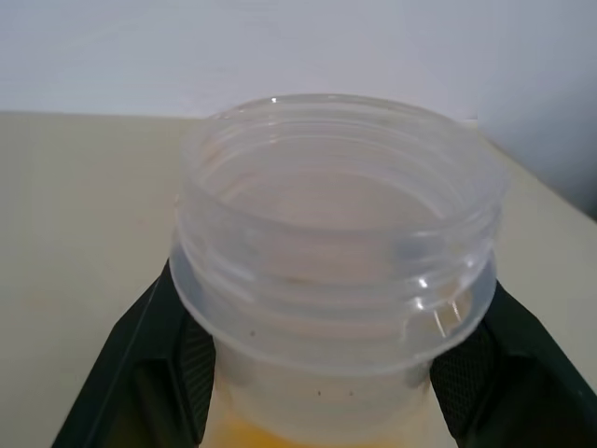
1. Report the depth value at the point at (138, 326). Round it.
roughly 6 cm
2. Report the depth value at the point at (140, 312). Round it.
roughly 6 cm
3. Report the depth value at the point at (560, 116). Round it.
roughly 82 cm
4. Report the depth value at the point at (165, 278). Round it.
roughly 7 cm
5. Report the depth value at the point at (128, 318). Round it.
roughly 6 cm
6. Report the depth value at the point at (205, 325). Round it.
roughly 7 cm
